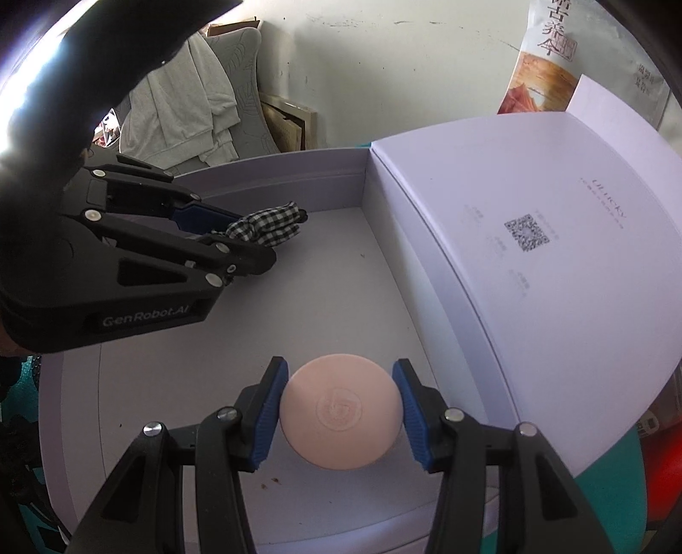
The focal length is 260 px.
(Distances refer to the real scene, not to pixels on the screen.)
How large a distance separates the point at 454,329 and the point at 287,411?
0.278 feet

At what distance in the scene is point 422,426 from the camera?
7.1 cm

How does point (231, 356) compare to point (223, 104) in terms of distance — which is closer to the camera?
point (231, 356)

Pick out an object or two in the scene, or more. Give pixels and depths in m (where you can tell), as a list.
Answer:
- flat compact (341,411): 0.092 m
- printed bag (541,56)

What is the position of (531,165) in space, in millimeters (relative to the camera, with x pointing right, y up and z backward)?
(125, 83, -122)

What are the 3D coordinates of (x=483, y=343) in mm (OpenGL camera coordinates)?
(61, -21, -98)

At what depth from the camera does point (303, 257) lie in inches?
7.07

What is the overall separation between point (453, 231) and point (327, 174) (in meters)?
0.105

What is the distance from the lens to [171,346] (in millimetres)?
138

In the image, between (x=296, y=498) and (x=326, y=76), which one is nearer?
(x=296, y=498)

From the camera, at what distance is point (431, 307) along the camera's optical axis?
13.6 centimetres

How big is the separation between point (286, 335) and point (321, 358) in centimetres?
5.1

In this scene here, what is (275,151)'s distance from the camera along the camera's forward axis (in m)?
0.672

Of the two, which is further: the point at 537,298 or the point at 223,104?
the point at 223,104

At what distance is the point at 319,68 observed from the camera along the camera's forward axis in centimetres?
46.8

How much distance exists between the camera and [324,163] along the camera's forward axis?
0.558ft

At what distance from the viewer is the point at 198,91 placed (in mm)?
451

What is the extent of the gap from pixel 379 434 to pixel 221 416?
57 mm
